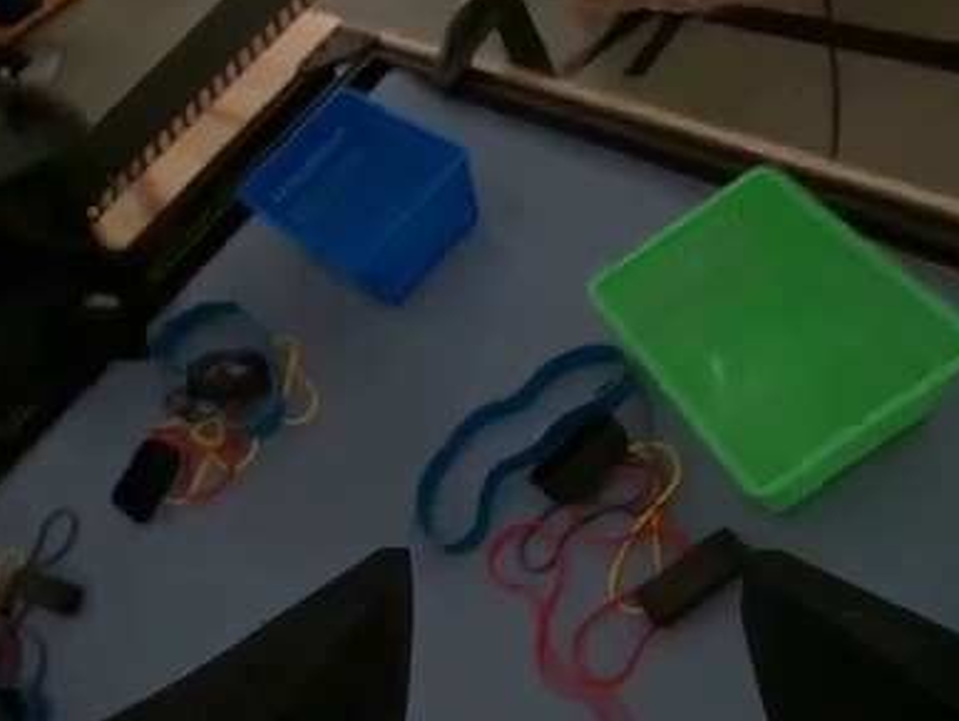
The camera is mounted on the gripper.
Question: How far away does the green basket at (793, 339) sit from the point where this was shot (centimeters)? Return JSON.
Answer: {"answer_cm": 41.8}

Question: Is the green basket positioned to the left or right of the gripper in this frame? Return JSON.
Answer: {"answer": "right"}

